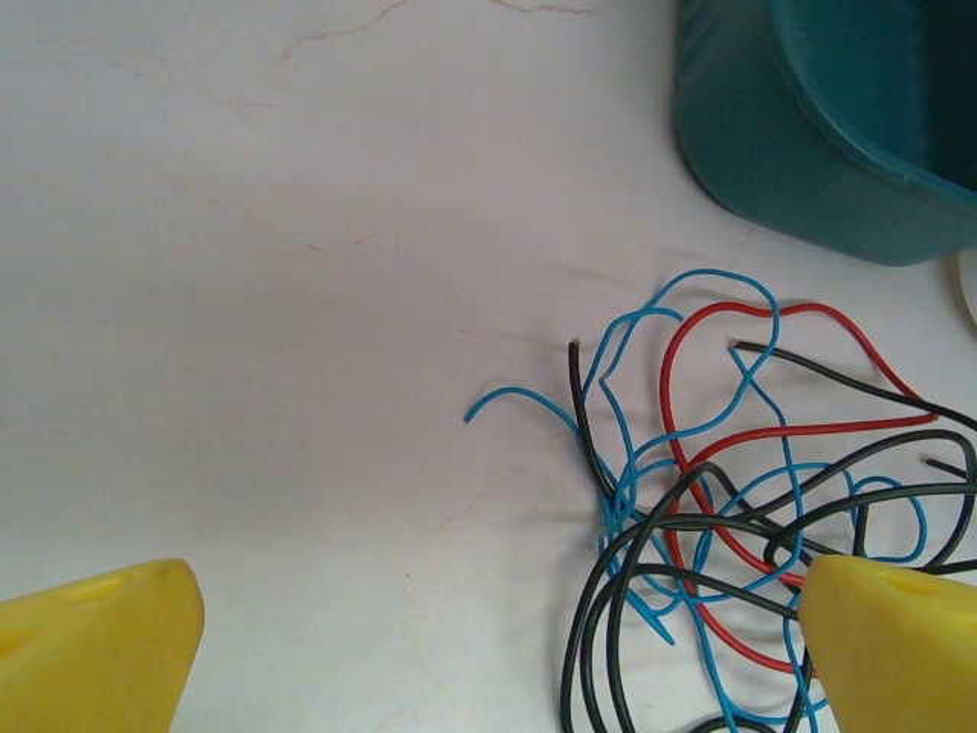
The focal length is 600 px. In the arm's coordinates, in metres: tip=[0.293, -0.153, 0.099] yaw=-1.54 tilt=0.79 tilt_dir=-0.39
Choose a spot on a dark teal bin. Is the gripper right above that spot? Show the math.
Dark teal bin: at (823, 138)
Where the gripper would land: (387, 560)
Offset right in the image ≈ 0.115 m
Offset up in the image ≈ 0.122 m
Image right, in the arm's axes = (cos(yaw), sin(yaw)) = (cos(-1.54), sin(-1.54)) = (0.031, -1.000)
Image up, in the arm's axes = (-sin(yaw), cos(yaw)) = (1.000, 0.031)
Move = offset right × image right + offset up × image up = 0.115 × (0.031, -1.000) + 0.122 × (1.000, 0.031) = (0.126, -0.111) m
Target = tip + move = (0.293, -0.153) + (0.126, -0.111) = (0.419, -0.264) m
Distance to move = √(0.126² + (-0.111)²) = 0.168 m
Lined up (within 0.02 m)? 0.168 ≥ 0.02, so no
